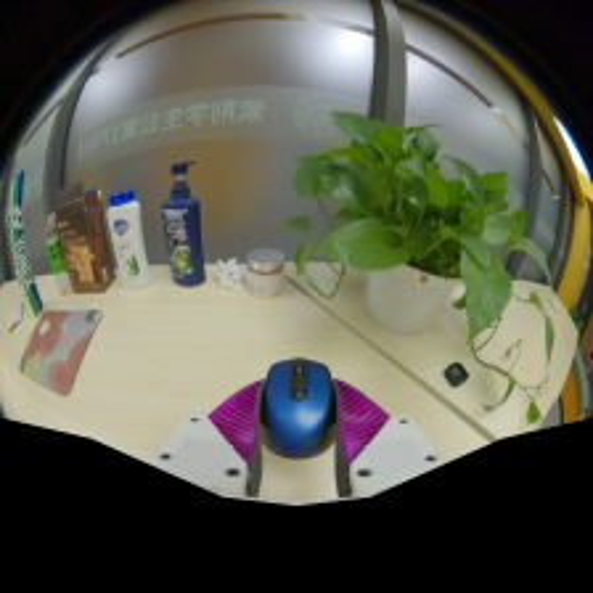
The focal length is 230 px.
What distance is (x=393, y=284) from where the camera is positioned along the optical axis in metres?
0.328

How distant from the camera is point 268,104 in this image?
0.394 m

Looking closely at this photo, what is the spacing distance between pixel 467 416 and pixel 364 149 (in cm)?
40.8

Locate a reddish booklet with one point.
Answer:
(59, 348)

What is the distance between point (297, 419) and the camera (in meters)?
0.108

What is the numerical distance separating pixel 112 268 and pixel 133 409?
14.59 inches

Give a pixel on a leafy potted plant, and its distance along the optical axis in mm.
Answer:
(411, 226), 243 mm

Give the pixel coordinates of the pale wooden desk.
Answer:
[186,345]

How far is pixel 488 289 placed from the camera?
155mm

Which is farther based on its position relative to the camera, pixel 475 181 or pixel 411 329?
pixel 411 329

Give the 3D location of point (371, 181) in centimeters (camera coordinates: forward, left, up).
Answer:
(28.3, -10.5, 15.9)

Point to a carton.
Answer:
(86,242)

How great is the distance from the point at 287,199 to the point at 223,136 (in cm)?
23.2

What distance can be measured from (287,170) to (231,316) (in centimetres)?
37.0

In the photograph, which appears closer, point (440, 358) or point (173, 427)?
point (173, 427)

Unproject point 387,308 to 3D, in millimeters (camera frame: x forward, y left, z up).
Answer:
(360, -149, -21)

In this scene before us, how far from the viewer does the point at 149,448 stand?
0.170 meters

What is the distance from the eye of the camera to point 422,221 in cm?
25.0

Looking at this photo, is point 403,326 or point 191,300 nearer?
point 403,326

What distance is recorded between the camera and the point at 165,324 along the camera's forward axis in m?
0.337

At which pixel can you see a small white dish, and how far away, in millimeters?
(263, 268), 394 millimeters

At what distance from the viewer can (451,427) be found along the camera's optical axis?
22.2 cm
